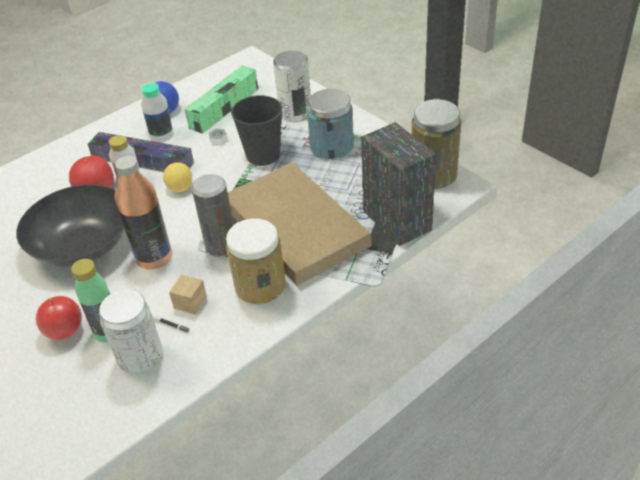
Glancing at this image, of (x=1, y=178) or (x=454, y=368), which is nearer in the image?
(x=454, y=368)

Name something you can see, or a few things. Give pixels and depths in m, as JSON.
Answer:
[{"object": "bottle", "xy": [141, 216], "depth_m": 1.146}, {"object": "jar", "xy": [439, 136], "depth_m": 1.234}]

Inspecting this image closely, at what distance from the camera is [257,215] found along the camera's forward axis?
125.3cm

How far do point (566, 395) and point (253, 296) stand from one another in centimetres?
48.1

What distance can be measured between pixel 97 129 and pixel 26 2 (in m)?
2.536

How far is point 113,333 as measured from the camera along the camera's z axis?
1014mm

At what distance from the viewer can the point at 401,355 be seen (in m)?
2.036

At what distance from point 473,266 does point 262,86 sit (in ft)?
3.146

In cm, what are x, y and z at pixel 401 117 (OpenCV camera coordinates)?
(29.7, -44.7, 280.9)

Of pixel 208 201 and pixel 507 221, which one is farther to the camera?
pixel 507 221

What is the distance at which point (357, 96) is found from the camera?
2.924 meters

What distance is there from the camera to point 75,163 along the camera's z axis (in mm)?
1326

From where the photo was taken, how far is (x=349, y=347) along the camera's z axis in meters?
2.066

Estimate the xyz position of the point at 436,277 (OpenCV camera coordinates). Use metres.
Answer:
(0.337, 0.109, 2.229)

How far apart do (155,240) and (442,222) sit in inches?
18.15

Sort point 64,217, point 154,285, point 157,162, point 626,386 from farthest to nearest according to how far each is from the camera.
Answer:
point 157,162 → point 64,217 → point 154,285 → point 626,386

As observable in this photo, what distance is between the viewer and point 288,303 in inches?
45.41

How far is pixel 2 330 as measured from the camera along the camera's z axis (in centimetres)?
115.0
